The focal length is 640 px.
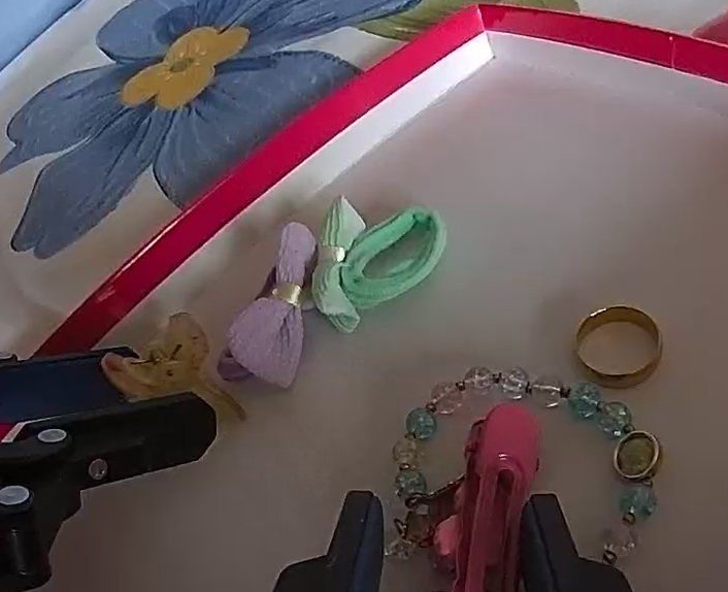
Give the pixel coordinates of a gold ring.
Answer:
(619, 341)

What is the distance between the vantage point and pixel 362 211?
0.229m

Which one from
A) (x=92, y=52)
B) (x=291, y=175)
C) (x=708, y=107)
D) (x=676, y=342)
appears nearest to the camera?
(x=676, y=342)

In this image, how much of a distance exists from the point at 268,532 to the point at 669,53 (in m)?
0.207

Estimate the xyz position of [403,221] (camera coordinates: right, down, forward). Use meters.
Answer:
(0.013, -0.024, 0.206)

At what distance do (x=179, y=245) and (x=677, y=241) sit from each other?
168mm

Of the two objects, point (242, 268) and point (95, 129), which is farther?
point (95, 129)

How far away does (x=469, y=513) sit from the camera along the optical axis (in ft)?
0.412

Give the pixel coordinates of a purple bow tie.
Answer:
(276,329)

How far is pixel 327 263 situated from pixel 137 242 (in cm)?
11.0

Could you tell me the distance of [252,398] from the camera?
18.7 cm

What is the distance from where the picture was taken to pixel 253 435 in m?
0.179

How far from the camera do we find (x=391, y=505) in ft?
0.487

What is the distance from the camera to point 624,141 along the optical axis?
0.200 meters

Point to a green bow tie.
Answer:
(385, 257)

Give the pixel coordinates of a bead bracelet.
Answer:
(514,391)

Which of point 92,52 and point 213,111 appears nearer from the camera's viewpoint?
point 213,111

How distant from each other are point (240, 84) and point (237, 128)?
0.040m

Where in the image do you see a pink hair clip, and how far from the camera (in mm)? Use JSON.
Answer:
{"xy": [495, 532], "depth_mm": 121}

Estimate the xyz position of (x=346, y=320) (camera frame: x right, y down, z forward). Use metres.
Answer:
(-0.005, 0.007, 0.188)

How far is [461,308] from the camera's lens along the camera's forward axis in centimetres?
18.1

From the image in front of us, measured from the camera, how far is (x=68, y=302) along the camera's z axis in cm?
25.3
